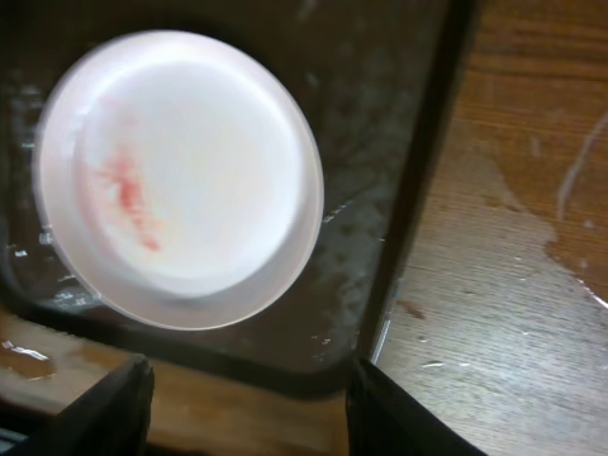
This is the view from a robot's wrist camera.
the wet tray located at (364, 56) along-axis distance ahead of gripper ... 18 cm
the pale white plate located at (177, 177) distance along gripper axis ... 19 cm
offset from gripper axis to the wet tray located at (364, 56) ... 7 cm right / 6 cm up
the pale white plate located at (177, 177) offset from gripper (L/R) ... 5 cm left
